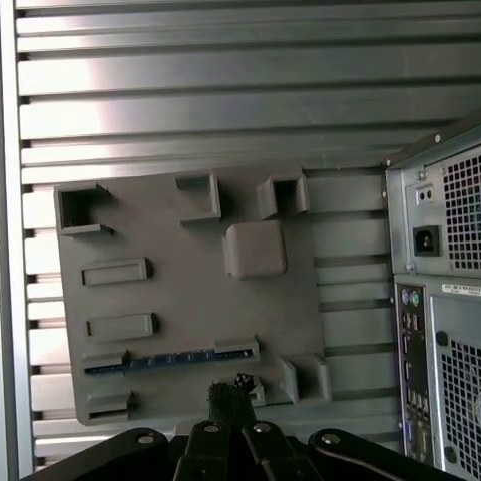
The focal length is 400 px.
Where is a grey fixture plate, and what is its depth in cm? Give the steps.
Location: (161, 295)
Edges: (65, 304), (314, 280)
Apparent span = √((314 − 65)² + (304 − 280)²) = 250 px
Real span ≈ 21.6 cm
Distance from the camera = focal length × real span / apparent span = 400 × 21.6 / 250 = 34.6 cm
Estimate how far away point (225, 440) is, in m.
0.101
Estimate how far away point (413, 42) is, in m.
0.361
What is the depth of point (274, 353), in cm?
34.2
